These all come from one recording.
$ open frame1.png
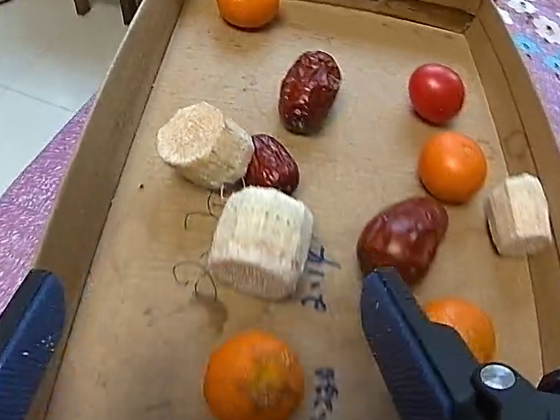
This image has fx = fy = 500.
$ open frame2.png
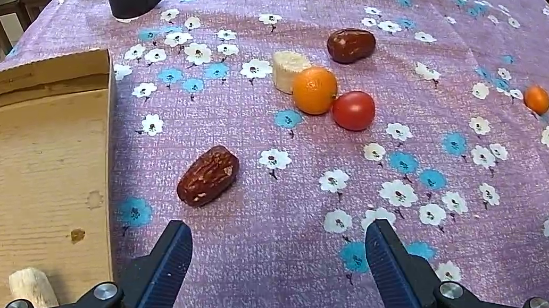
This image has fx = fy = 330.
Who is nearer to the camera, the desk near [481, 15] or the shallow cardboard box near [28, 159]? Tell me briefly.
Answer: I'd say the shallow cardboard box.
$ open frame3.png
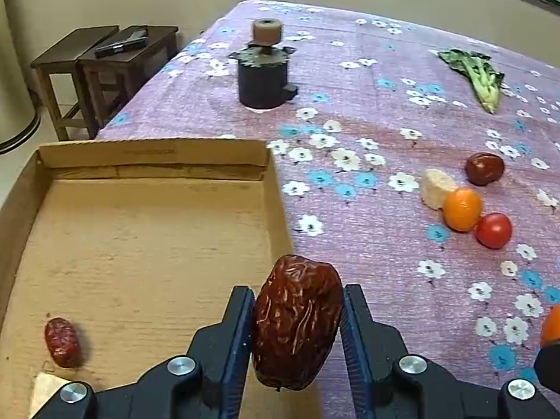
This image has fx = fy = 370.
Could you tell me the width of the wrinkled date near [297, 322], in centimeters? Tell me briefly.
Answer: I'd estimate 2.7 centimeters.
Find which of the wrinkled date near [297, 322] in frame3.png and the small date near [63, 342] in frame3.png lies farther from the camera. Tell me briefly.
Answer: The farther one is the small date.
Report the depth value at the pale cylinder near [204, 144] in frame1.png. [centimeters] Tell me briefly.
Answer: Approximately 19.5 centimeters.
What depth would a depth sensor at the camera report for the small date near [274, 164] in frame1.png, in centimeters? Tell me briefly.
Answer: I'd say 20.2 centimeters.
